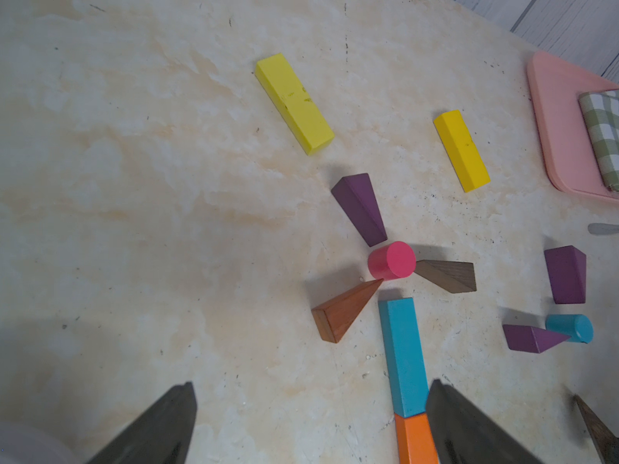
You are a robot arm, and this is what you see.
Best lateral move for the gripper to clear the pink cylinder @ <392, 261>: left.
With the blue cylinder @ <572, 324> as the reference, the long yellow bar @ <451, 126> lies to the left in the picture.
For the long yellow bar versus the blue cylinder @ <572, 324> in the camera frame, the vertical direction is up.
